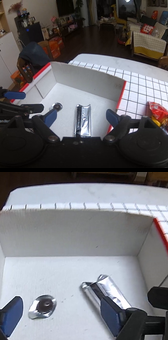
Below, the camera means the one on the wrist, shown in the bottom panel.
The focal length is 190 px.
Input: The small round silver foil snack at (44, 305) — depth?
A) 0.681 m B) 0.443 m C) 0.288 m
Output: C
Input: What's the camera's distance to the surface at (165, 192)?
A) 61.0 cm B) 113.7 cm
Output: A
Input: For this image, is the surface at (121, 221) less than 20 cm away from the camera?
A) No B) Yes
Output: A
